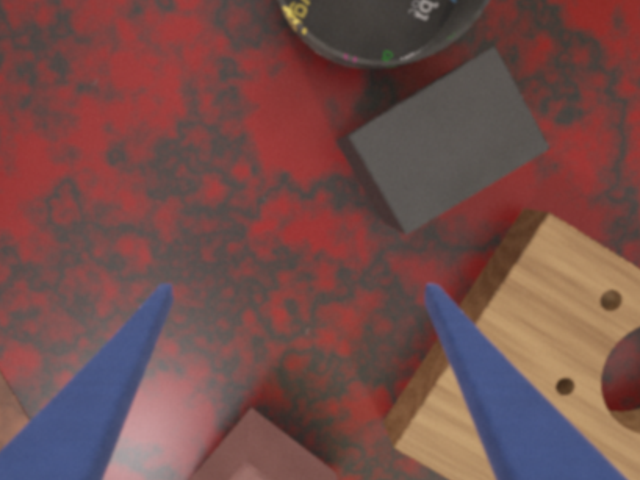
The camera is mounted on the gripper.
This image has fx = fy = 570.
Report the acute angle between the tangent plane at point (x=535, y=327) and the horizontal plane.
roughly 0 degrees
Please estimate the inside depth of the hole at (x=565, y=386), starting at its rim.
roughly 0.9 centimetres
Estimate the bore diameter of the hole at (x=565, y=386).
roughly 0.7 centimetres
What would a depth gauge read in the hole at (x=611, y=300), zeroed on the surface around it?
roughly 0.5 centimetres
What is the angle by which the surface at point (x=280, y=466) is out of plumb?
roughly 0 degrees
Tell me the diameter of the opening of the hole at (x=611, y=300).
roughly 0.8 centimetres
